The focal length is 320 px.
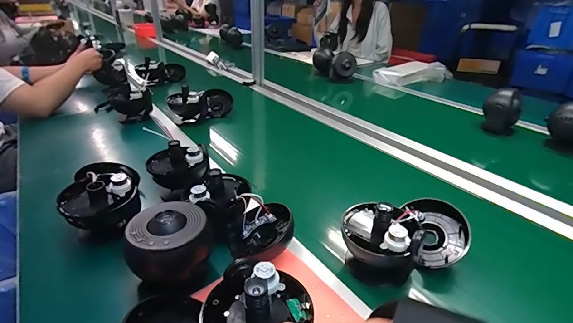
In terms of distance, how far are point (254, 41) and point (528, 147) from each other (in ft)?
3.287

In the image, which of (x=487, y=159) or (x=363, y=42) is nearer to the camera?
(x=487, y=159)

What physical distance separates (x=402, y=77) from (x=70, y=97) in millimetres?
1275

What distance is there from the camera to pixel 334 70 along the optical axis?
4.558ft

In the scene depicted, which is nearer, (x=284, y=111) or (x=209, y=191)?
(x=209, y=191)

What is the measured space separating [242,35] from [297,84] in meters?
0.495

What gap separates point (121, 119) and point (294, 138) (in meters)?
0.727

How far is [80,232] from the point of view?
0.550 meters

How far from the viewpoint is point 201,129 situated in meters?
1.034

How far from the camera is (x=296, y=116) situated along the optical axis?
143.4 centimetres

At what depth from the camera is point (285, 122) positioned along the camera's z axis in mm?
1448

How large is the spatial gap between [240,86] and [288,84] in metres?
0.682

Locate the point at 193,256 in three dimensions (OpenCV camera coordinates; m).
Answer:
(-0.126, 0.128, 0.433)

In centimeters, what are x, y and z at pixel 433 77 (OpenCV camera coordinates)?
(66.1, -37.7, 144.2)

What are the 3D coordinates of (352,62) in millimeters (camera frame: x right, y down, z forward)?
(283, -428, 1383)

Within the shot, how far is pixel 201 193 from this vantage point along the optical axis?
1.674ft

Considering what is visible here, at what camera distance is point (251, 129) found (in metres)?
1.490

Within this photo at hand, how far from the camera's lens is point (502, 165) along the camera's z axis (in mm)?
1008

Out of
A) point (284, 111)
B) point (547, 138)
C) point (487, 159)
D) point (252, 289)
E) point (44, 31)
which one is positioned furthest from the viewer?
point (44, 31)

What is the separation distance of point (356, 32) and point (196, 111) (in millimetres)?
1380

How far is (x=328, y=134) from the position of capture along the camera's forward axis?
141.8 centimetres

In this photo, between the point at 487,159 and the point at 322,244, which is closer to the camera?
the point at 487,159

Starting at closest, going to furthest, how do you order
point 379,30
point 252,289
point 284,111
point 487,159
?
point 252,289, point 487,159, point 284,111, point 379,30
